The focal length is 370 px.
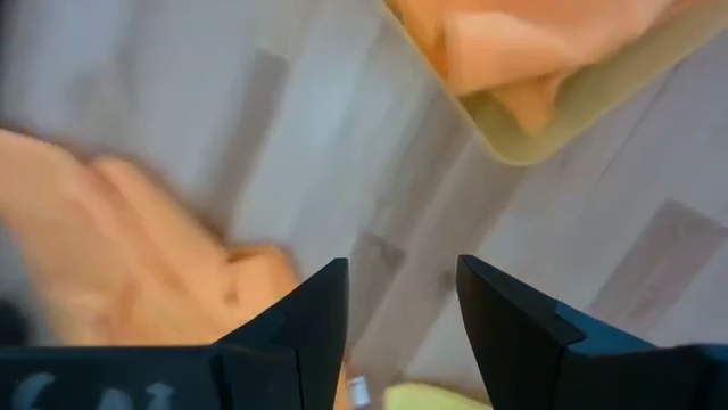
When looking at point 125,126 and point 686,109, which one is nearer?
point 686,109

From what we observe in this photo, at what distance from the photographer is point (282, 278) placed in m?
0.283

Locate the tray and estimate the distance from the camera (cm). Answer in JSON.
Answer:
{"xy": [547, 125], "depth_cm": 24.0}

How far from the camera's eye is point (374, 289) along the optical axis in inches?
11.17

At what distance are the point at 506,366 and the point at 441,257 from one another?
0.195 meters

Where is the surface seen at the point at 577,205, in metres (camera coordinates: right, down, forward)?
(0.142, -0.002, 0.248)

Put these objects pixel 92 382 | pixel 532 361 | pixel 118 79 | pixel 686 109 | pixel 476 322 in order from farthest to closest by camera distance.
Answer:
pixel 118 79 → pixel 686 109 → pixel 476 322 → pixel 532 361 → pixel 92 382

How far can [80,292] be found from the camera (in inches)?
11.81

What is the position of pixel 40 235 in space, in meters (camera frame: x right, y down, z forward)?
(-0.270, 0.022, 0.301)

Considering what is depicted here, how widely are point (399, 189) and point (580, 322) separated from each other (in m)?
0.203

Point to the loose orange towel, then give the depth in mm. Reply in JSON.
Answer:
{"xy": [113, 249], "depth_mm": 281}

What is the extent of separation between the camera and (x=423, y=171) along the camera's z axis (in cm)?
25.9

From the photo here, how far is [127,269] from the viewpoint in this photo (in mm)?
282

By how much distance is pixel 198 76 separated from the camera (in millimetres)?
271

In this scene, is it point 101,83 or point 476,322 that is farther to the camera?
point 101,83

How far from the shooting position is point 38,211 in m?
0.293

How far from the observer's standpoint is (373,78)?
0.252 meters

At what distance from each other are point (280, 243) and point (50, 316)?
0.245 m

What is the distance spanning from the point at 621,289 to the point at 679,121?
0.116 meters
